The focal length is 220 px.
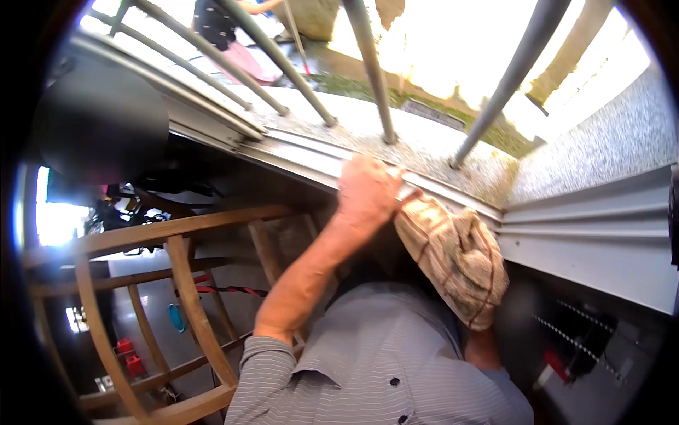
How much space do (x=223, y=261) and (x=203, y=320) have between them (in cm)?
139.5

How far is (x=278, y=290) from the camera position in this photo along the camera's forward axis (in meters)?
0.298

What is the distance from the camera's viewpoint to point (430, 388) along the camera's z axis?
0.173 metres

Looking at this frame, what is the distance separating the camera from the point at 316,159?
1.314 feet

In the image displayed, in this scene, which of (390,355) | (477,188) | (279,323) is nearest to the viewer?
(390,355)

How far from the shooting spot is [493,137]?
127.5 cm

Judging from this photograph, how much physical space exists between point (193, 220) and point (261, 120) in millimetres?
330

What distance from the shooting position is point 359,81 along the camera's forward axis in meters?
1.474

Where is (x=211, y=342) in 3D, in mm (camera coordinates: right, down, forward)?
(-346, 311, 382)

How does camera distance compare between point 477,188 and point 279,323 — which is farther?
point 477,188

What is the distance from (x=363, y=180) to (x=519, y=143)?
1.535 m

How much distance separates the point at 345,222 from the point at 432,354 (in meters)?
0.225

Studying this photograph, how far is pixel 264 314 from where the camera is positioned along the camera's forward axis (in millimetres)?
287

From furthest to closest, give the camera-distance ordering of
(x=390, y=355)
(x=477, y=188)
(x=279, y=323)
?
(x=477, y=188)
(x=279, y=323)
(x=390, y=355)

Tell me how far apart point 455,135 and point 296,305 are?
420mm

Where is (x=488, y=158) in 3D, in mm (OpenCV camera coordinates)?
(278, -115, 376)

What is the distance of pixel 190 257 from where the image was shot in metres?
1.208

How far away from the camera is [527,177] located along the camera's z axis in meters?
0.298

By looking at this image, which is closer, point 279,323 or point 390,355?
point 390,355

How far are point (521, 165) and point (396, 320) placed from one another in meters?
0.387

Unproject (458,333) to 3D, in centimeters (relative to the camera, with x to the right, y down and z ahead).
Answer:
(21.5, 24.3, 36.1)

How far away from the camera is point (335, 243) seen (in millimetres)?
300
